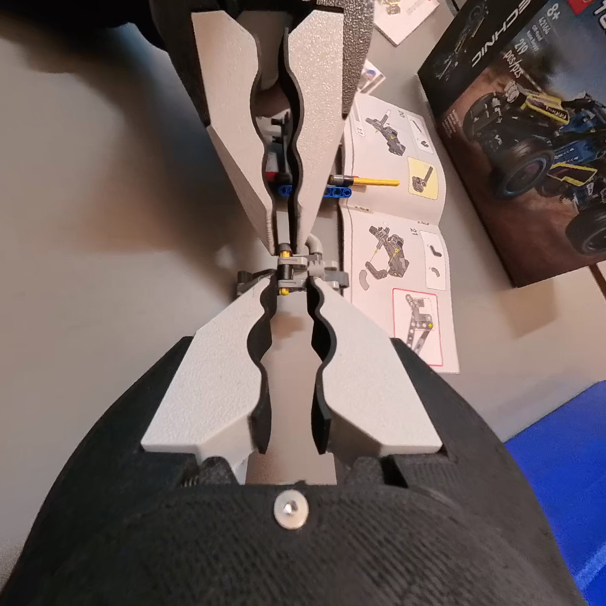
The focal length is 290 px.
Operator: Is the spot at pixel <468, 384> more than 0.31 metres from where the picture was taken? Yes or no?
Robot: No.
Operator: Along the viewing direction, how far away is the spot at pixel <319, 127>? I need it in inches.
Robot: 5.3 inches.
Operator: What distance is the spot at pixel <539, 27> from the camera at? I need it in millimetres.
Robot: 231 millimetres.
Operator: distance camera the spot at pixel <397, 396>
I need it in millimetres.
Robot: 75 millimetres.
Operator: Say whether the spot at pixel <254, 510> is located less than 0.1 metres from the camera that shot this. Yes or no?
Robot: Yes.
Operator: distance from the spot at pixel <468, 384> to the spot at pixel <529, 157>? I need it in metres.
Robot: 0.196 metres.
